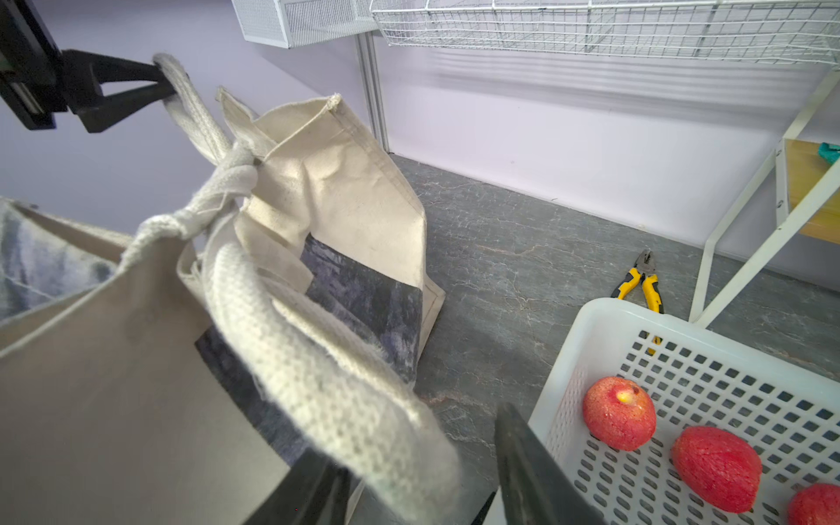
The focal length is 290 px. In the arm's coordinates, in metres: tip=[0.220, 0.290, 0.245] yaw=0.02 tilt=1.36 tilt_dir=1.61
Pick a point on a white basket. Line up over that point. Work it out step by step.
White basket: pixel (713, 381)
Spot straight below the gripper: below the picture
Gap right in the picture: about 0.235 m
Gap up in the picture: about 0.084 m
Picture right, in the arm's axes = (cos(yaw), sin(yaw)) = (cos(0.02), sin(0.02)) = (1.000, 0.020)
Picture up, in the arm's axes = (-sin(yaw), cos(yaw)) = (-0.020, 1.000)
Move = gap right * picture right + gap up * picture up = 0.235 * (1.000, 0.020) + 0.084 * (-0.020, 1.000) = (0.233, 0.089) m
New position = tip + move = (0.220, 0.290) + (0.233, 0.089) = (0.453, 0.379) m
Distance to move = sqrt(0.233^2 + 0.089^2) = 0.249 m
Lined up before moving (within 0.02 m)? 0.249 >= 0.02, so no
